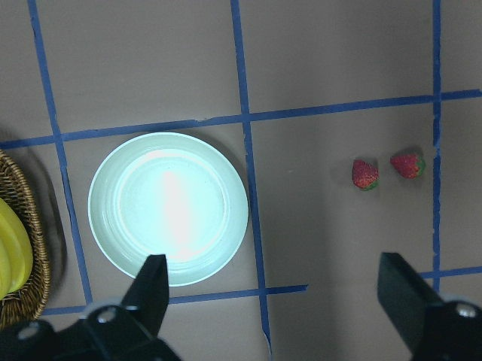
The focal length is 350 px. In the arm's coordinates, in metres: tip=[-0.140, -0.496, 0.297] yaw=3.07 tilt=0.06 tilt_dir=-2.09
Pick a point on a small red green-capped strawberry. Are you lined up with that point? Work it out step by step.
Small red green-capped strawberry: pixel (364, 172)
Where the gripper would land: (255, 174)
Offset right in the picture ≈ 0.132 m
Offset up in the picture ≈ 0.002 m
Picture right, in the arm's axes = (cos(yaw), sin(yaw)) = (cos(3.07), sin(3.07)) = (-0.997, 0.072)
Picture up, in the arm's axes = (-sin(yaw), cos(yaw)) = (-0.072, -0.997)
Move = offset right · picture right + offset up · picture up = 0.132 · (-0.997, 0.072) + 0.002 · (-0.072, -0.997) = (-0.132, 0.008) m
New position = tip + move = (-0.140, -0.496) + (-0.132, 0.008) = (-0.272, -0.488) m
Length of the move = √((-0.132)² + 0.008²) = 0.132 m
Lined up (within 0.02 m)? 0.132 ≥ 0.02, so no
